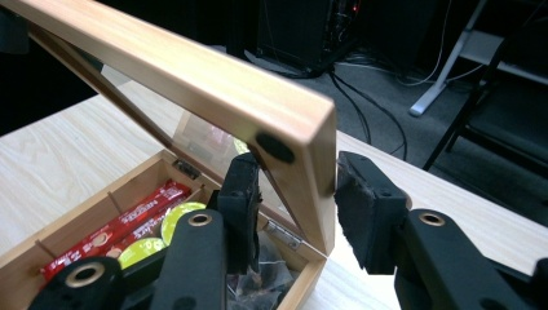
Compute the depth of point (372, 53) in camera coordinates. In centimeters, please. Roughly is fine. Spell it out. two hundred eleven centimetres
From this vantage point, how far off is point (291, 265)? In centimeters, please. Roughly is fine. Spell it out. twenty-seven centimetres
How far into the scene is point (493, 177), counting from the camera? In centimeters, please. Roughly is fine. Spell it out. one hundred thirty-one centimetres
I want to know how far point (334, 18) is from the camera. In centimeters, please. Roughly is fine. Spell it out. one hundred seventy-three centimetres
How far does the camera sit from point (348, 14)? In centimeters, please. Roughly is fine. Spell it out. one hundred eighty-five centimetres
